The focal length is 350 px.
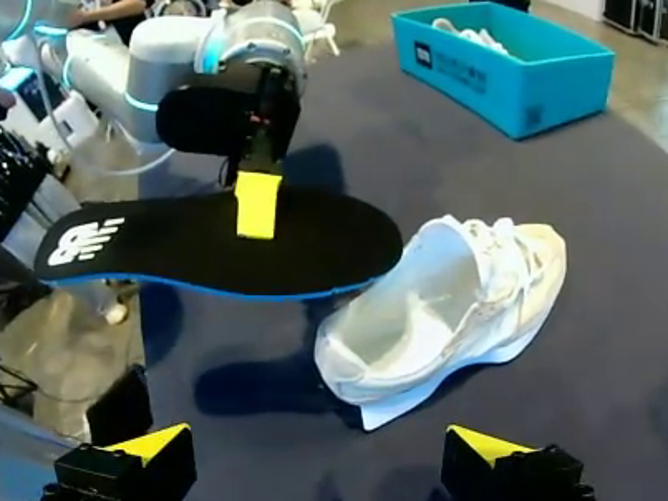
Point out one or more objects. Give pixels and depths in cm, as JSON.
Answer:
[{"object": "shoe", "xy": [446, 314], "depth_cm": 31.1}, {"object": "insole", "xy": [216, 246], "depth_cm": 19.2}]

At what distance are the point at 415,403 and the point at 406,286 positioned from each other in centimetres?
11.1

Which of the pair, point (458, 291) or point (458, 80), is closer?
point (458, 291)

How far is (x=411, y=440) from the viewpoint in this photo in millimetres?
280

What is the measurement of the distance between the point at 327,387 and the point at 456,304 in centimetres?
15.1

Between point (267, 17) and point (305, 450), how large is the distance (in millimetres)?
459

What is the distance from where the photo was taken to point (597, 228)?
1.222ft

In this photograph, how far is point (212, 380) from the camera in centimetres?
36.1

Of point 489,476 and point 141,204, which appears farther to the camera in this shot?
point 141,204

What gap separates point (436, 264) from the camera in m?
0.28

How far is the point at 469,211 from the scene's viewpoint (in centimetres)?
43.3

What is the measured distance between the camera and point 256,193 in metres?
0.21

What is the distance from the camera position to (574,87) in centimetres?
45.4

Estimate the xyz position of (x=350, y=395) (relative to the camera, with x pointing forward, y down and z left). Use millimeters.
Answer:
(254, 112, -14)

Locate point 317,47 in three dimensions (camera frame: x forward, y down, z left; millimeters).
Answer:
(2255, -1504, 104)

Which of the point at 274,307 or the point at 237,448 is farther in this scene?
the point at 274,307

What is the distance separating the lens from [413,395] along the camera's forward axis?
28.5 centimetres

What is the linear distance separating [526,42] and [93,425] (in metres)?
1.57
